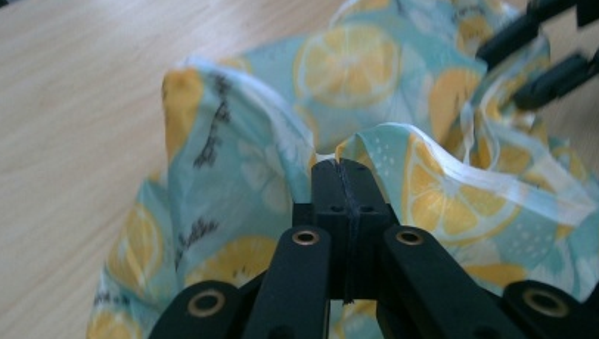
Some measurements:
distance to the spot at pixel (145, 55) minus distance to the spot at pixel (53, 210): 9.3 cm.
